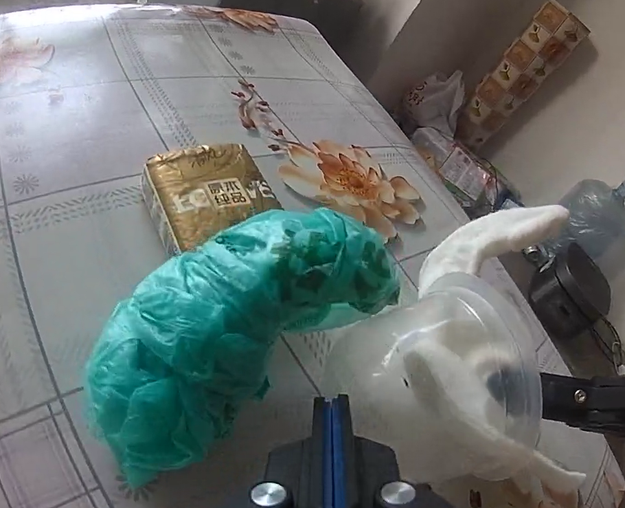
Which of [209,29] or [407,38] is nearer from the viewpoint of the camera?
[209,29]

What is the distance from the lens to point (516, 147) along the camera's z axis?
63.22 inches

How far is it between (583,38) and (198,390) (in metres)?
1.686

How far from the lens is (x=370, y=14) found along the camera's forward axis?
1259mm

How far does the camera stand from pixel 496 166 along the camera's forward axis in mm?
1701

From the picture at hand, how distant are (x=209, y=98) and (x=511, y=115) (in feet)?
5.428

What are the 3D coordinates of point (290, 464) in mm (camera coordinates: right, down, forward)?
(-5, 45, 83)

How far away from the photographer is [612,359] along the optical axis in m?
1.301

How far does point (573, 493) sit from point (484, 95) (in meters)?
1.563

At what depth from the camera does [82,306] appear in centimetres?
15.3

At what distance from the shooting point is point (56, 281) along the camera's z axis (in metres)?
0.154

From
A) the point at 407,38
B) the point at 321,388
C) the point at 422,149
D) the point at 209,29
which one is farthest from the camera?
the point at 422,149

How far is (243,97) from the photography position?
0.995 ft

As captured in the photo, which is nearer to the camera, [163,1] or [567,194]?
[163,1]

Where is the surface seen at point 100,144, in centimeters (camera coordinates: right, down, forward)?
(-11.9, -6.5, 21.3)

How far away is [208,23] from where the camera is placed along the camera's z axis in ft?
1.183

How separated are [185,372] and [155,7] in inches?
15.07
